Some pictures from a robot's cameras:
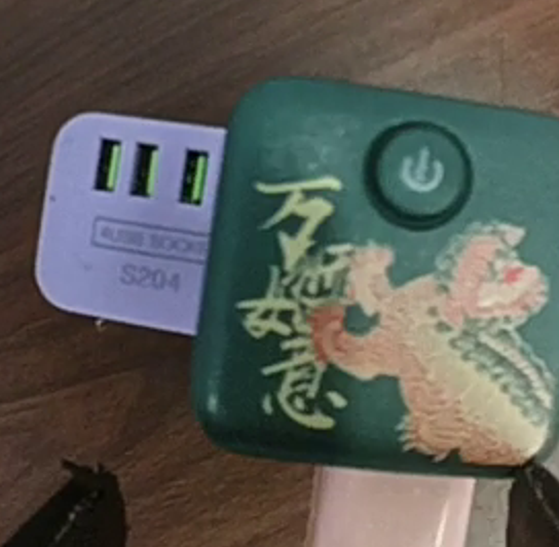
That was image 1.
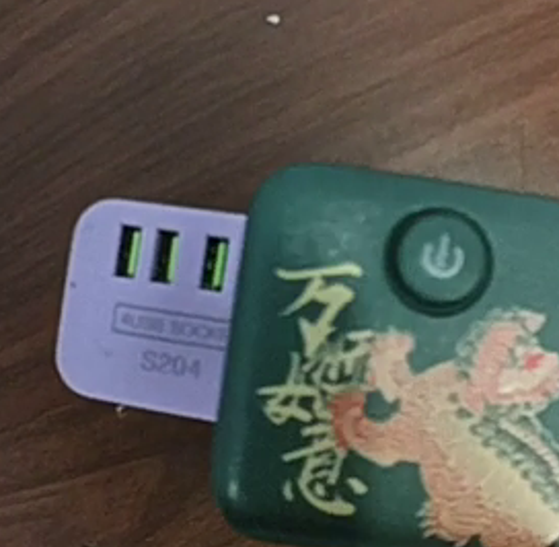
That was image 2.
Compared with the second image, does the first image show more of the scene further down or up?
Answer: down
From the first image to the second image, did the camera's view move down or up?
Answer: up
